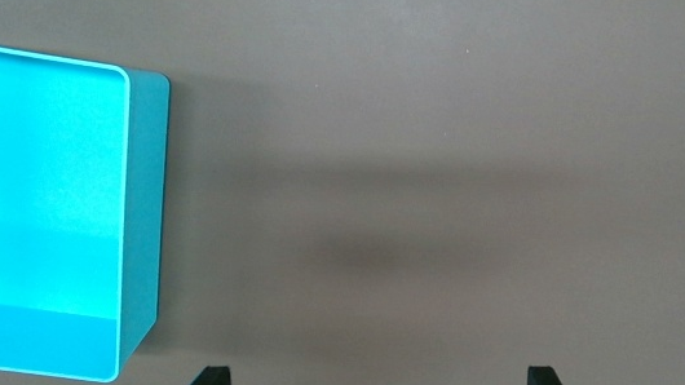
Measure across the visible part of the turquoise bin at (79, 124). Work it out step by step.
Real size ≈ 33.2 cm
Opposite edges: (64, 376), (82, 61)
Apparent size = √((82 − 64)² + (376 − 61)²) = 316 px
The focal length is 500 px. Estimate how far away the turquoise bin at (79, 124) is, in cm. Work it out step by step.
Depth = focal length × real size ÷ apparent size = 500 × 33.2 ÷ 316 = 52.5 cm
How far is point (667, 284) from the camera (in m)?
0.603
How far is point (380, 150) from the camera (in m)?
0.560
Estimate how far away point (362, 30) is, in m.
0.530
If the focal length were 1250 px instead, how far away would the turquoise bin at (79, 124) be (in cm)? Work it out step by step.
Depth = focal length × real size ÷ apparent size = 1250 × 33.2 ÷ 316 = 131.3 cm
